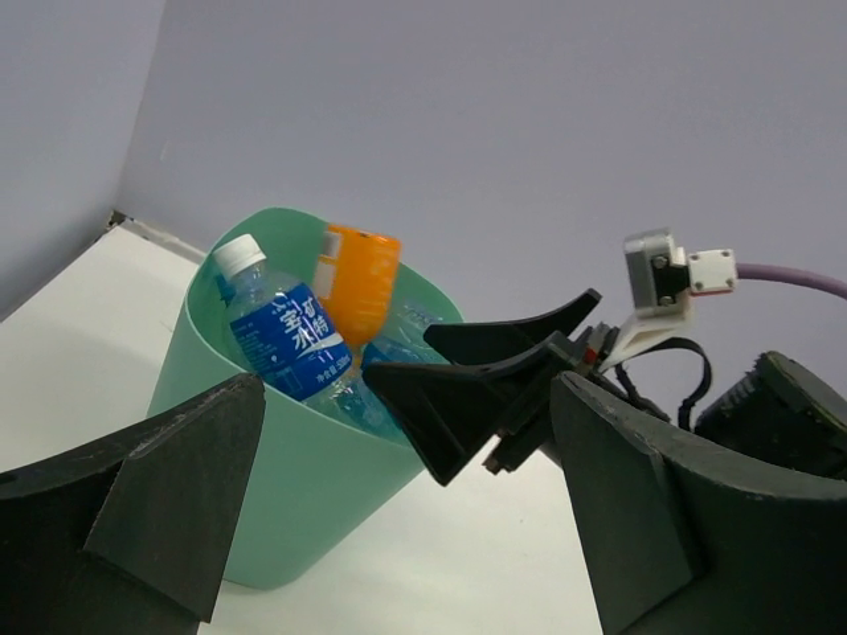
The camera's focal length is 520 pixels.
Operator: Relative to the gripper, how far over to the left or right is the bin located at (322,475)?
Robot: Measured sideways from the fingers, the position of the bin is 5.6 centimetres left.
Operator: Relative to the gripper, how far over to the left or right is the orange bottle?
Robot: Measured sideways from the fingers, the position of the orange bottle is 4.3 centimetres left.
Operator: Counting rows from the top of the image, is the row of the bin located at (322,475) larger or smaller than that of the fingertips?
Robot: The row number is larger for the bin located at (322,475).
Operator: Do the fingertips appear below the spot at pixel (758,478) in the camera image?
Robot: No.
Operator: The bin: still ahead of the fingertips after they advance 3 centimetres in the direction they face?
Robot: yes
